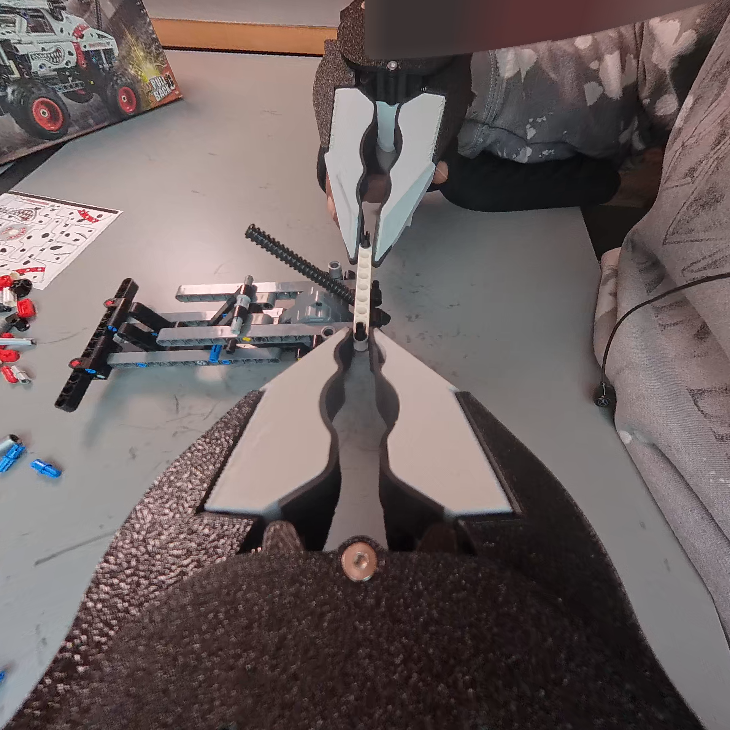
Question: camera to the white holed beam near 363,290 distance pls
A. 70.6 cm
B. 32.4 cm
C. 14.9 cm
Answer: C. 14.9 cm

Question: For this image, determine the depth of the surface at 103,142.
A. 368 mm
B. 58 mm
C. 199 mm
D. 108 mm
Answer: A. 368 mm

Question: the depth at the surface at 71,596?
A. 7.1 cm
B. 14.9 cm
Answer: B. 14.9 cm

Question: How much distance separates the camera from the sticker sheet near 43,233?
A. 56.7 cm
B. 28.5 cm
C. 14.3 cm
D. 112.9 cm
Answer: B. 28.5 cm

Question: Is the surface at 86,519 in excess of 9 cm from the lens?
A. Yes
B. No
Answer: A. Yes

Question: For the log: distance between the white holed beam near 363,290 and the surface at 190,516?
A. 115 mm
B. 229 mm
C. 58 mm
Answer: A. 115 mm

